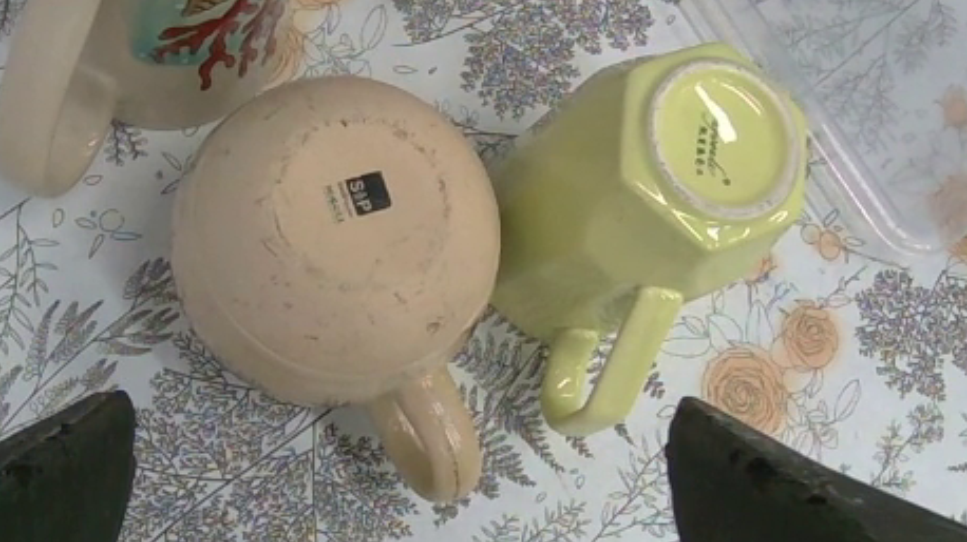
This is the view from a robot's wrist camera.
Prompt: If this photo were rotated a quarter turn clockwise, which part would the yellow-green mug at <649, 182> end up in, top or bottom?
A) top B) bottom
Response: B

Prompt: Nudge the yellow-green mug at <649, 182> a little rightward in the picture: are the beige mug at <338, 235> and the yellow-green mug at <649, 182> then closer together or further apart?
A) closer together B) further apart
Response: B

